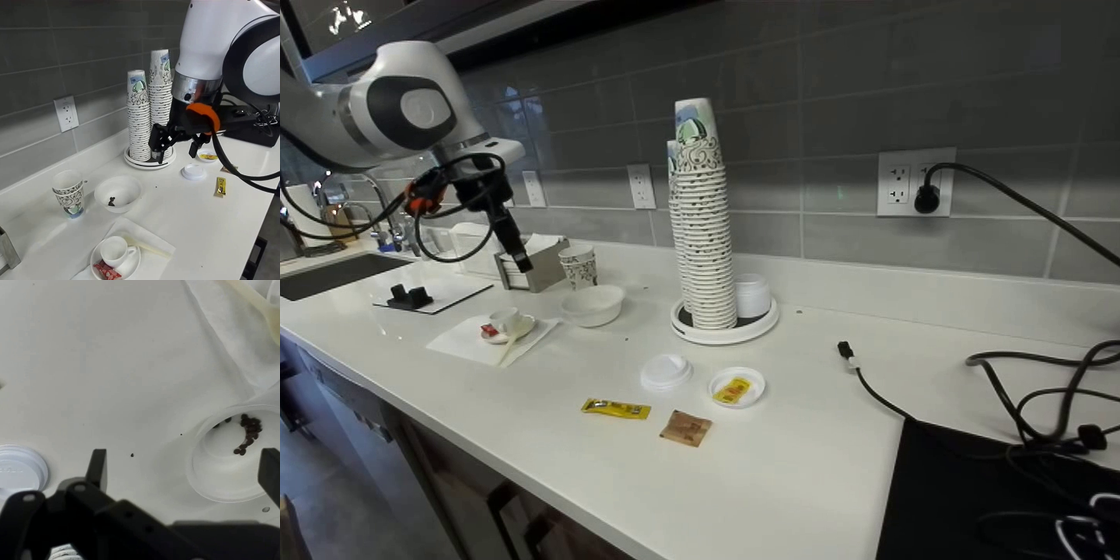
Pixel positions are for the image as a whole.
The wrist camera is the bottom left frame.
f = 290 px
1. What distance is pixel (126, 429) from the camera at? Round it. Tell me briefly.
39 cm, roughly.
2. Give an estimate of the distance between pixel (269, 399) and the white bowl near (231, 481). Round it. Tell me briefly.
Approximately 13 cm.
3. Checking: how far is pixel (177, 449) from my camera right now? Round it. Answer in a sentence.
It's 42 cm away.
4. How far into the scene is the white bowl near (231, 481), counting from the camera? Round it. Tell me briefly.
Estimated at 42 cm.
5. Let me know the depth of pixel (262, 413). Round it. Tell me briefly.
About 39 cm from the camera.
